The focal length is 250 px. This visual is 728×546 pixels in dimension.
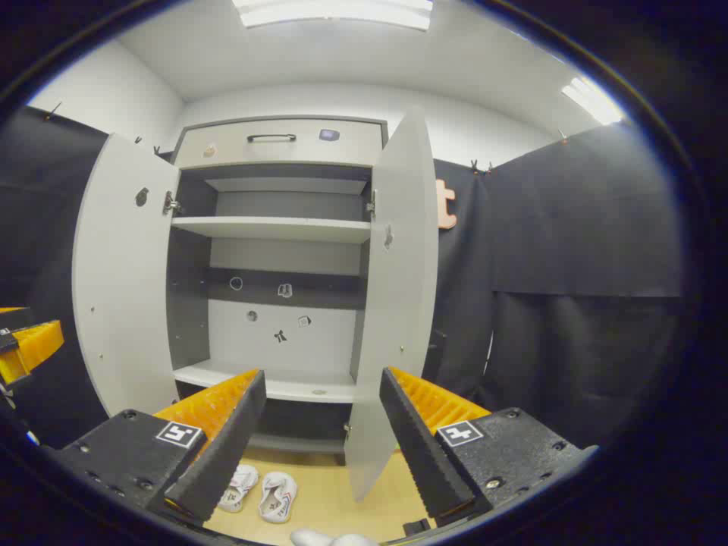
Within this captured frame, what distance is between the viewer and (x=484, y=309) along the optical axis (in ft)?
3.642

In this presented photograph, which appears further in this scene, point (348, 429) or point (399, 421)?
point (348, 429)

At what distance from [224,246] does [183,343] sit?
379mm

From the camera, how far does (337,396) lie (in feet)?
1.672

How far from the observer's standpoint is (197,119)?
0.975 meters

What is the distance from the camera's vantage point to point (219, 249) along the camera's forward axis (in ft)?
2.272

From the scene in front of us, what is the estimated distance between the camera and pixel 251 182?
1.964ft

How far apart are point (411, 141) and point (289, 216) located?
1.776 ft

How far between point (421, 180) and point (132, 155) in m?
0.500

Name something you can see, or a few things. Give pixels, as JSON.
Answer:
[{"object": "shoe cabinet", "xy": [278, 228]}]

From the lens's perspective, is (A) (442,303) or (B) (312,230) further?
(A) (442,303)

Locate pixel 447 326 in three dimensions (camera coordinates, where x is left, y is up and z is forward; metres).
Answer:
(-0.406, -0.281, 1.092)

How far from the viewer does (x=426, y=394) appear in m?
0.111

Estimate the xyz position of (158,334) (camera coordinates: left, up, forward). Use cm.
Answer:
(45.4, -16.1, 38.6)

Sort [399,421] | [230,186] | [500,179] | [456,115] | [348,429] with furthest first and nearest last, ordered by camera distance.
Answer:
[456,115] > [500,179] > [230,186] > [348,429] > [399,421]

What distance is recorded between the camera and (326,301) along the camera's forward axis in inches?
29.42

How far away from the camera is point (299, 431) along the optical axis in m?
0.569

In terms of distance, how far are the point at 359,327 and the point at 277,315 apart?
10.61 inches
